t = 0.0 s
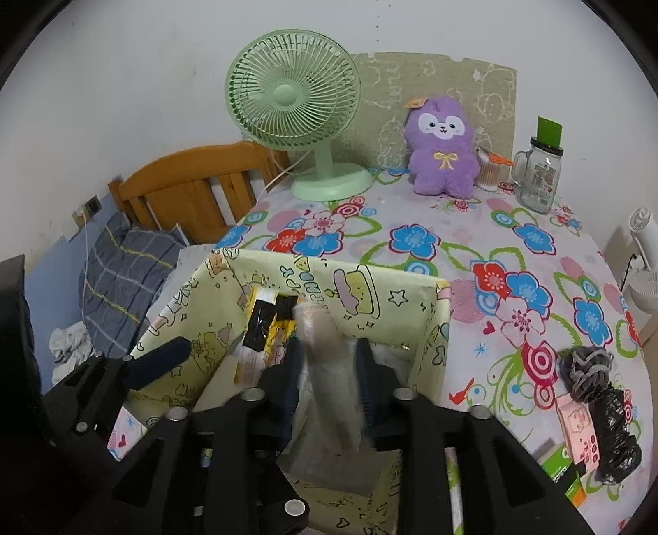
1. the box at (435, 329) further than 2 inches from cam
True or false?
True
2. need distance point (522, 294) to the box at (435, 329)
8.1 inches
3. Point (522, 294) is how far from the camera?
9.4 inches
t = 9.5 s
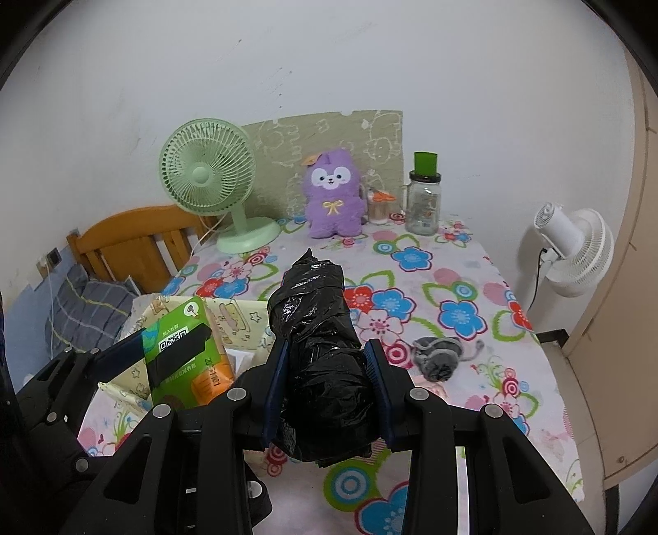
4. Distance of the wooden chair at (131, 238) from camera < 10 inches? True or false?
False
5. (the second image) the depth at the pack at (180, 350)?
4.8 inches
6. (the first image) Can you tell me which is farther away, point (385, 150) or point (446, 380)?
Point (385, 150)
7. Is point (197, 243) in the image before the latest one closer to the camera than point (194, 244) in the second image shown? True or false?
False
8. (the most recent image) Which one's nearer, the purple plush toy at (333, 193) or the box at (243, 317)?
The box
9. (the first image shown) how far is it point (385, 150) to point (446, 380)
20.2 inches
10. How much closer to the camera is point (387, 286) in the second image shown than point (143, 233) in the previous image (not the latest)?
15.2 inches
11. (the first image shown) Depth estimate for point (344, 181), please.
18.2 inches
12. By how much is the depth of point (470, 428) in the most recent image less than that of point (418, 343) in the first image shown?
4.3 inches
